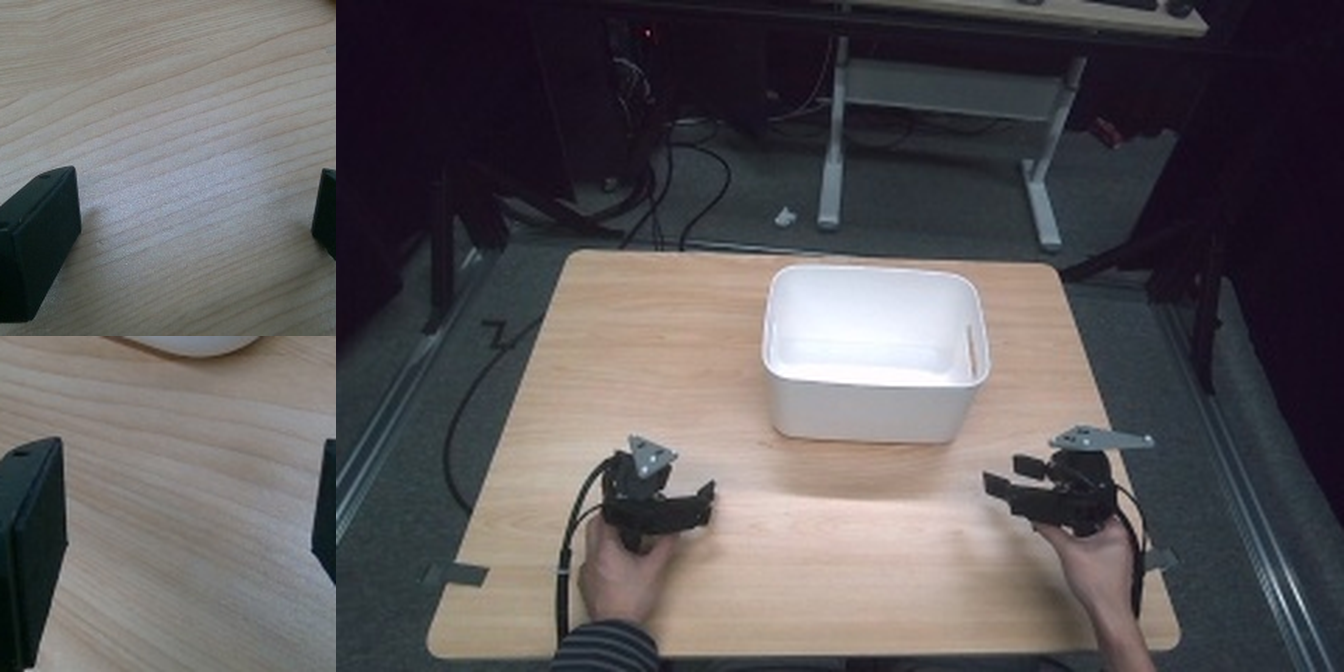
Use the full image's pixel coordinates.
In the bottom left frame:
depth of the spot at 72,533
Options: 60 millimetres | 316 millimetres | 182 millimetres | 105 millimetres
182 millimetres
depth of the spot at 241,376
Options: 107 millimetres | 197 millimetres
197 millimetres
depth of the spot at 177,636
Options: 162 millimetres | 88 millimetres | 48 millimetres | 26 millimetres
162 millimetres
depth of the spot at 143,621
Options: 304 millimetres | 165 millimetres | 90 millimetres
165 millimetres
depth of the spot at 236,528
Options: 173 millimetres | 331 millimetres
173 millimetres
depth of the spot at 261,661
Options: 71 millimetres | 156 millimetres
156 millimetres
